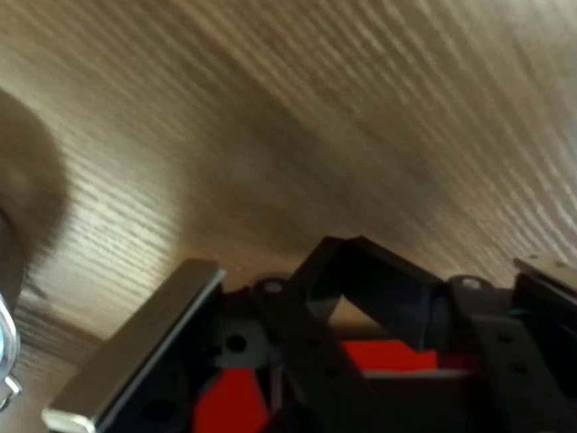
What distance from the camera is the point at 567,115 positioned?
0.498 feet

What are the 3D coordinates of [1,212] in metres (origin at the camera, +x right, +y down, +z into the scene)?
(-0.099, -0.001, 0.164)

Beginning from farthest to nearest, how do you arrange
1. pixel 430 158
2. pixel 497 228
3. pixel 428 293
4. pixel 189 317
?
1. pixel 497 228
2. pixel 430 158
3. pixel 428 293
4. pixel 189 317

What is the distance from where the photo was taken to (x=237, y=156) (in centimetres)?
15.5

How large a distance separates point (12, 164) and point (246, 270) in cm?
8.8

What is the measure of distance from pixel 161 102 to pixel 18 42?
4.0cm

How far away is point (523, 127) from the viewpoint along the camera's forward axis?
0.504 feet

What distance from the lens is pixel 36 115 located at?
14.2 cm

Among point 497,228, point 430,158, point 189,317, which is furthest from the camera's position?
point 497,228

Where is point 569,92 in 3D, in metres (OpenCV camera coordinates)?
(0.082, -0.036, 0.147)

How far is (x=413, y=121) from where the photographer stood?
0.150 metres

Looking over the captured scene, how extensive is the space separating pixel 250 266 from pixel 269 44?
8.6 cm

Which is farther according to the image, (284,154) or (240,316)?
(284,154)

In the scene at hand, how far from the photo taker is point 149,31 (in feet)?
0.422

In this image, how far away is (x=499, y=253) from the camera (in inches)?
7.38

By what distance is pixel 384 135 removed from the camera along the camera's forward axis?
0.501ft

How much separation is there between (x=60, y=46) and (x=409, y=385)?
121 mm

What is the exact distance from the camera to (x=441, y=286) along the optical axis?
0.137 metres

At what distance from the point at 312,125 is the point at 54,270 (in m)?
0.113

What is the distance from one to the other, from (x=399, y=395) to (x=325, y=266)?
0.176 ft

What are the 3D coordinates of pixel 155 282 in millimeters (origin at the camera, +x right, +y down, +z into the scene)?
(-52, 26, 190)

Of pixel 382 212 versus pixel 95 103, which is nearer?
pixel 95 103
